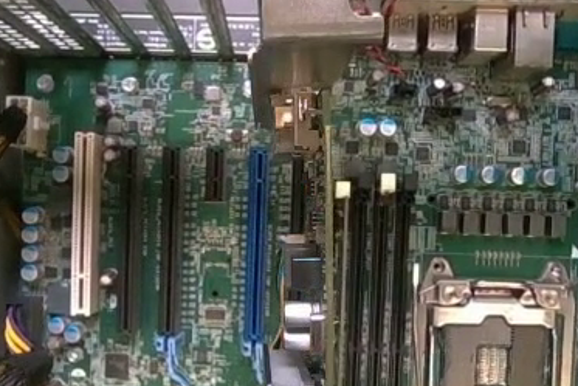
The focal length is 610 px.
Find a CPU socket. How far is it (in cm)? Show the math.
Pixel: (493, 346)
Endpoints: (418, 364), (574, 366)
Span in the image = √((574 - 418)² + (366 - 364)²) = 156 px
Physical span ≈ 7.5 cm
Depth = focal length × physical span / span in the image = 610 × 7.5 / 156 = 29.3 cm
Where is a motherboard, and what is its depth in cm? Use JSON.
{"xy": [487, 186], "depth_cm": 28.9}
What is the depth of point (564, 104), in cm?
28.7
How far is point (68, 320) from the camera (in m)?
0.294
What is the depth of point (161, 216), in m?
0.293
